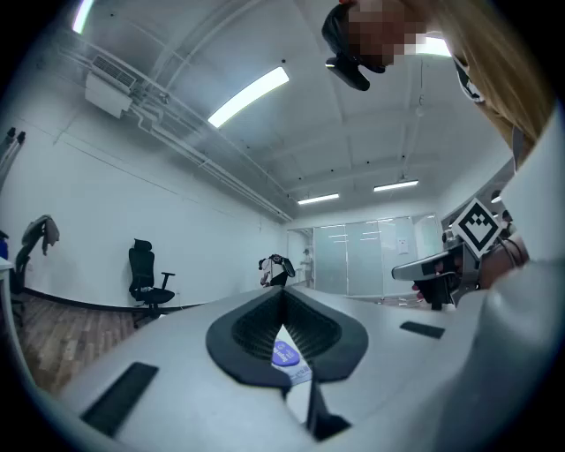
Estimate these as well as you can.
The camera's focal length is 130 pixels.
How distant is the spot at pixel (222, 293) from the spot at pixel (317, 164)?
A. 4.01 m
B. 1.85 m
A

How distant is the spot at pixel (357, 192) from the spot at pixel (200, 234)?
A. 2.15 m
B. 10.36 m
C. 0.98 m
D. 4.72 m
D

How distant is the spot at pixel (225, 212) from the spot at pixel (358, 192)?
A. 4.19 m
B. 6.82 m
A

How far away does the spot at pixel (222, 293) sit from the point where this was shot?
A. 2.63 m
B. 4.41 m
C. 7.38 m
A

How far does the camera sit from the spot at pixel (317, 164)?
A. 6.05 m
B. 3.43 m
B

Say the depth of the spot at pixel (225, 212).
A. 1.49 m
B. 6.02 m
C. 2.99 m
D. 12.10 m
C

Looking at this photo, is the spot at pixel (357, 192) or the spot at pixel (200, 234) farther from where the picture was taken?
A. the spot at pixel (200, 234)
B. the spot at pixel (357, 192)
B

